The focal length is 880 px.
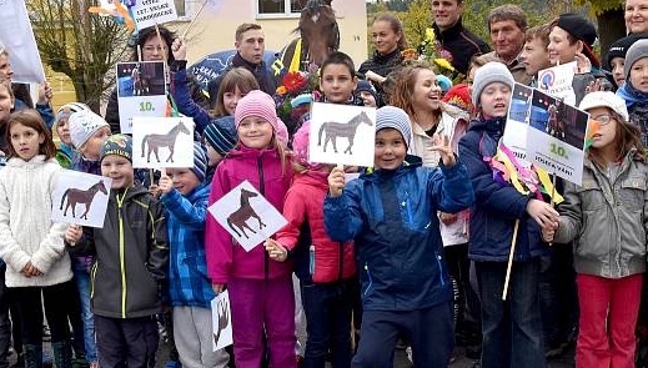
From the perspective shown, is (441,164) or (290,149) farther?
(290,149)

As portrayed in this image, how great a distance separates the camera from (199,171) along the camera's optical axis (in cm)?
529

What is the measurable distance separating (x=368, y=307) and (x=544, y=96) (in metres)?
1.40

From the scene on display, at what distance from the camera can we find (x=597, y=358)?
4.83 m

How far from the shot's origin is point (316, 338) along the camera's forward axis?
4.89m

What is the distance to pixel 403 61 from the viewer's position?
647cm

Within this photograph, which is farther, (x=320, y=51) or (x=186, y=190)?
(x=320, y=51)

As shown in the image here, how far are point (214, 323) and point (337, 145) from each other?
4.47 feet

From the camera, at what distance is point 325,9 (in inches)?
264

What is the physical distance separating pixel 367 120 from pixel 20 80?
3.68 m

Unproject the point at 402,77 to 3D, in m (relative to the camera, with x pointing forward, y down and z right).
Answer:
(5.53, -0.66, 0.49)

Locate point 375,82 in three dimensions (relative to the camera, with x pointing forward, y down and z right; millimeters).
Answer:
(6581, -751, 379)

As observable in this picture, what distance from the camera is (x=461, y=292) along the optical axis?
238 inches

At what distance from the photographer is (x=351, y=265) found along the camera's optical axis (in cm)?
485

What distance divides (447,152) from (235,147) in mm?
1504

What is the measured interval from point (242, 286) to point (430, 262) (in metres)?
1.11

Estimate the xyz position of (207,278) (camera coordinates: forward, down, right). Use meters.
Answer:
(5.16, 0.56, -0.68)

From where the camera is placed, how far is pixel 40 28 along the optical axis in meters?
18.8

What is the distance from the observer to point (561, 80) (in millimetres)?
5412

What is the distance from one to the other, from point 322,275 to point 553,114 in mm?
1468
